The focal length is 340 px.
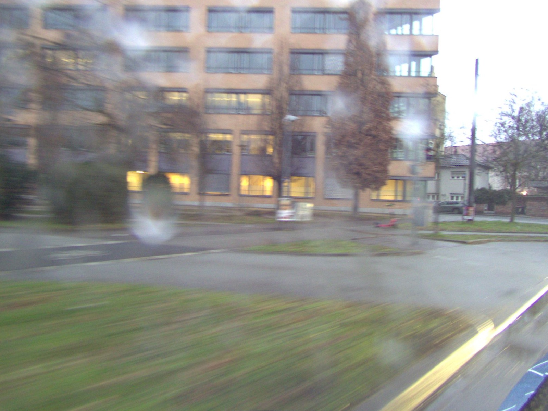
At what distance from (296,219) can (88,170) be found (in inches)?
376

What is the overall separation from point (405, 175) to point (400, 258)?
2309 cm

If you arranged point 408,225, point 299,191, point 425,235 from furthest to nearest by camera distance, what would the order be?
point 299,191, point 408,225, point 425,235

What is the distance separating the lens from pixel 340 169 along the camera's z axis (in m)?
21.6

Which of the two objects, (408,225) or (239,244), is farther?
(408,225)

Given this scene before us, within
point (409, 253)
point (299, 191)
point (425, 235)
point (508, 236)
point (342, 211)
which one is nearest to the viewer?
point (409, 253)

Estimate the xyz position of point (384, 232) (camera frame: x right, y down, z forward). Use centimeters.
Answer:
(471, 111, 1467)

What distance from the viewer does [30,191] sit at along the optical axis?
12.2m

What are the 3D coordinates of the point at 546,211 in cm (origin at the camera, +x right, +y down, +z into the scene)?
(3276, 65, 4162)

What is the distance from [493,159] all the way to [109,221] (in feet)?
83.9

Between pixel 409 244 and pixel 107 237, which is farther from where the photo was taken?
pixel 409 244

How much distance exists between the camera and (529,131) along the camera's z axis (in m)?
19.3

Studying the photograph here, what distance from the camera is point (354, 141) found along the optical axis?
824 inches

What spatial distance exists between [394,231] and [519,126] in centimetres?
1038

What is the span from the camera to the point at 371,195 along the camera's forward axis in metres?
29.8

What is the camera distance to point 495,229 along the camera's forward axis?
17922mm

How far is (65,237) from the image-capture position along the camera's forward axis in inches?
355

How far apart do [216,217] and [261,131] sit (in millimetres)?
5246

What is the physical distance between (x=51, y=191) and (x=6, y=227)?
172cm

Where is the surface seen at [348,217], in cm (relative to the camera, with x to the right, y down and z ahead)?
(469, 71, 2147)

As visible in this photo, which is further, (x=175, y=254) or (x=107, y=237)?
(x=107, y=237)

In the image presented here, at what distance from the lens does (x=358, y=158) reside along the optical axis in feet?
68.6

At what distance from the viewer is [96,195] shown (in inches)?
518
